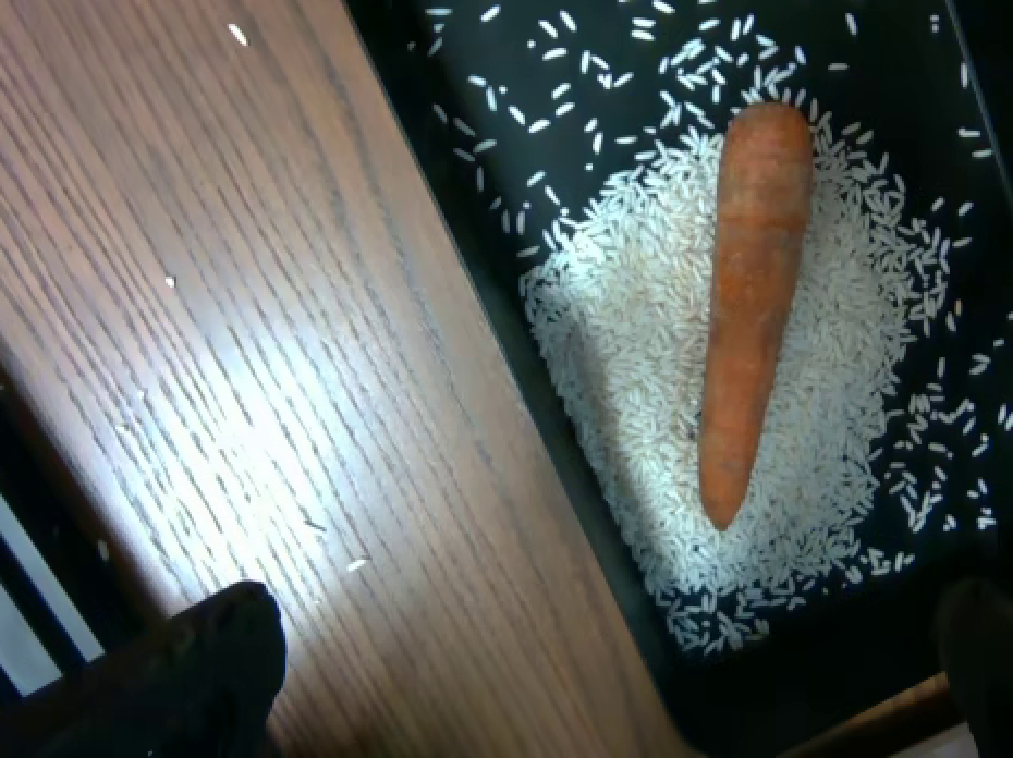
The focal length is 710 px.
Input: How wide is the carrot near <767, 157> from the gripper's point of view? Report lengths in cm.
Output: 2.2 centimetres
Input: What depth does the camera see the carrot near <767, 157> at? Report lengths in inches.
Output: 7.9 inches
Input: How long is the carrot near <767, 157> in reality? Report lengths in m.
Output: 0.123 metres
